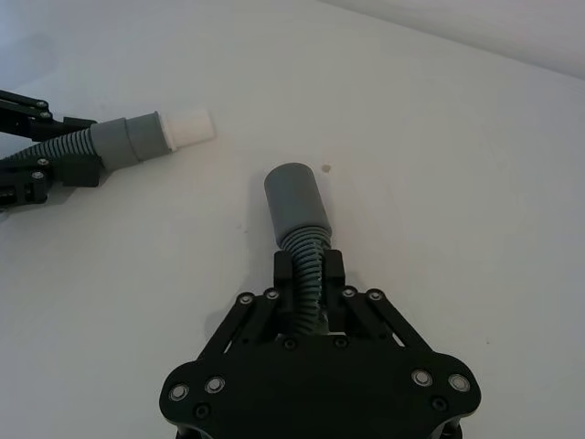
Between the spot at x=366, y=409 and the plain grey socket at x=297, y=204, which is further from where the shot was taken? The plain grey socket at x=297, y=204, it's more distant.
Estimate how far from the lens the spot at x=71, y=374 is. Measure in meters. 0.15 m from the camera.
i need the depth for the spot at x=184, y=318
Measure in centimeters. Maybe 16 cm.
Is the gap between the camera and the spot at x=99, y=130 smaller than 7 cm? no
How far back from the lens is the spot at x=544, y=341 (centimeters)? I'd estimate 15 cm.
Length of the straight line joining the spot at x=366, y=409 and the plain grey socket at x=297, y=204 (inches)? I get 4 in.
